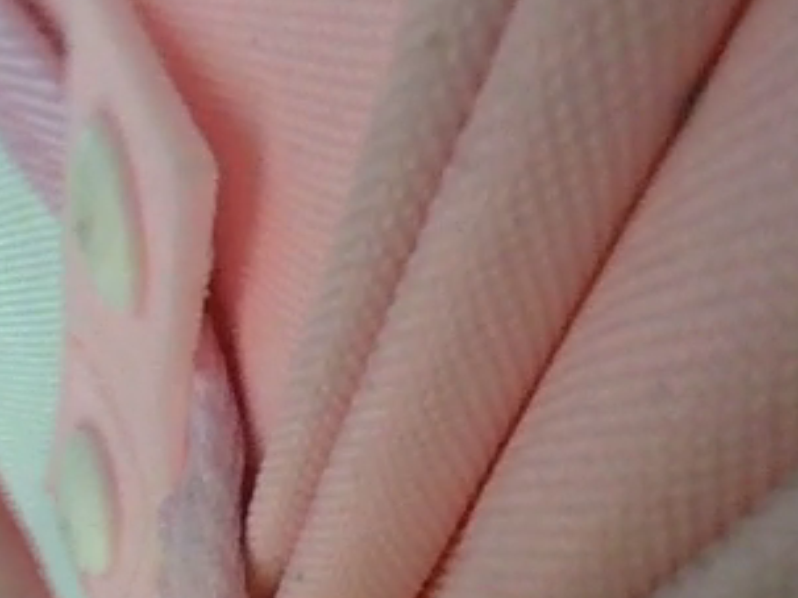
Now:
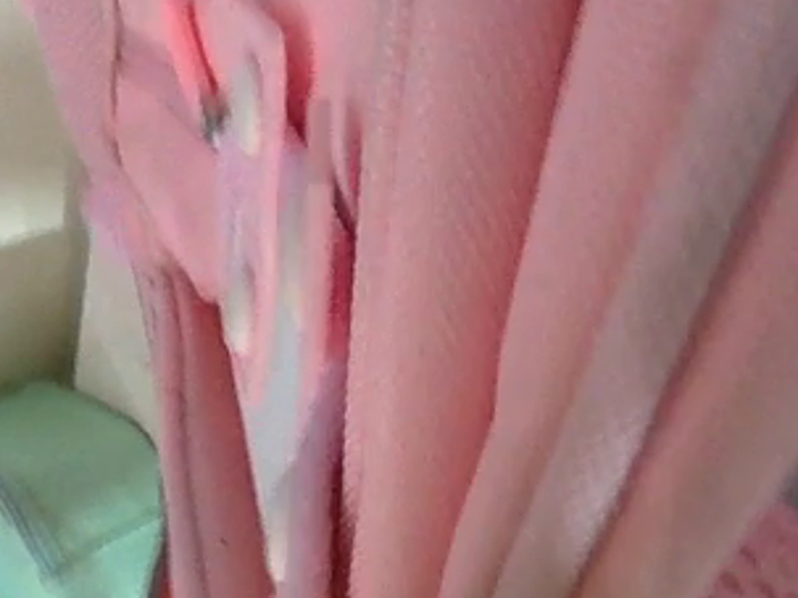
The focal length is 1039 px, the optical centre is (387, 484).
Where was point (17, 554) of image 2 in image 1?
out of view
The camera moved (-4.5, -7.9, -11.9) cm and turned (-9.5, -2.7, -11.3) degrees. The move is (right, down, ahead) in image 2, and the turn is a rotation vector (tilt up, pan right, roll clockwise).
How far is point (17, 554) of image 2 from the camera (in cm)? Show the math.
In image 1: out of view, so can't triangulate
Estimated depth ≈ 56.6 cm
